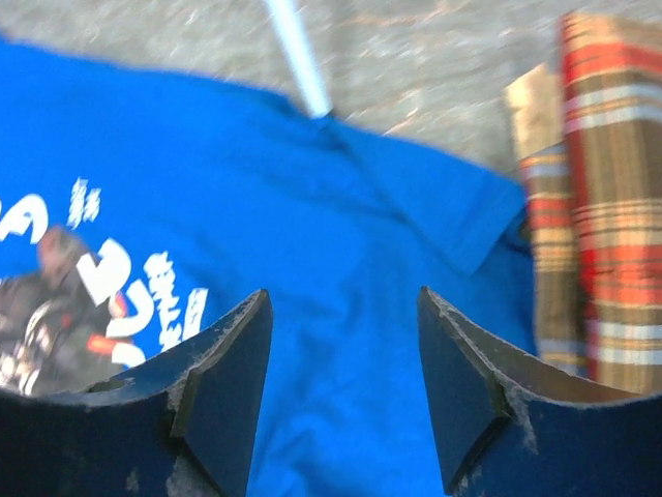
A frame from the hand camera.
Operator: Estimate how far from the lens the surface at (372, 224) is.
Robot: 297mm
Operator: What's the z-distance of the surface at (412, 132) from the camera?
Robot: 314mm
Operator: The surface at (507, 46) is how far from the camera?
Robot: 330mm
